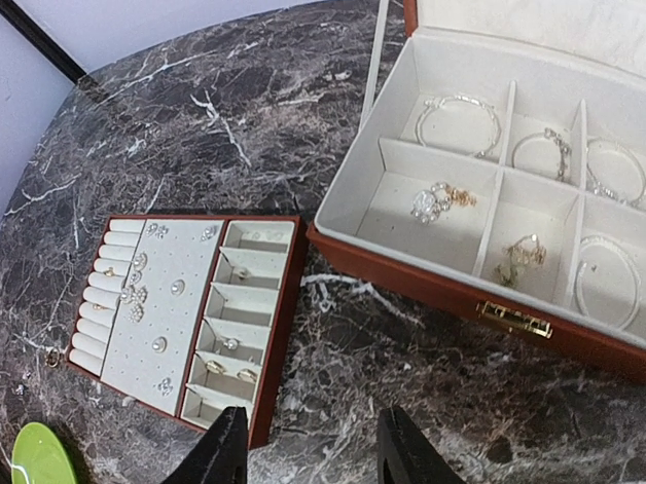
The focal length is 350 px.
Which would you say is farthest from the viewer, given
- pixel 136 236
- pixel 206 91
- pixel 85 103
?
pixel 85 103

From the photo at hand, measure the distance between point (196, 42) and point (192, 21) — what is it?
3.39 inches

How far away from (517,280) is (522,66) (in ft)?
0.480

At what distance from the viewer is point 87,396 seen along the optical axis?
260 mm

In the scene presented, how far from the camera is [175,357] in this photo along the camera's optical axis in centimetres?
22.3

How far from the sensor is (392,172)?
24.8cm

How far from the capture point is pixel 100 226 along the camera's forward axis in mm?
345

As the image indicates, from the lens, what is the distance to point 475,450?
16.6 centimetres

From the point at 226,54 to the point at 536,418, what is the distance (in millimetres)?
488

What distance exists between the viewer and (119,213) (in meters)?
0.342

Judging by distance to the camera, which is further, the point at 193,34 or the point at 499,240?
the point at 193,34

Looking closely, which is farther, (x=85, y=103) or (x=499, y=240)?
(x=85, y=103)

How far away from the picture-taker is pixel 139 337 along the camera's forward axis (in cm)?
23.9

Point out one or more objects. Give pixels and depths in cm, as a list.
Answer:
- box (434, 280): 15.9 cm
- tray (290, 295): 22.7 cm

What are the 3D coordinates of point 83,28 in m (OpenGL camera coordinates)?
(-0.482, 0.438, -0.509)

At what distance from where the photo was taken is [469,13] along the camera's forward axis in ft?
0.662

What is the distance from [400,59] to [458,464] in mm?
261

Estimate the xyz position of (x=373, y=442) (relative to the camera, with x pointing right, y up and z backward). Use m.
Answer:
(0.031, -0.119, -0.186)
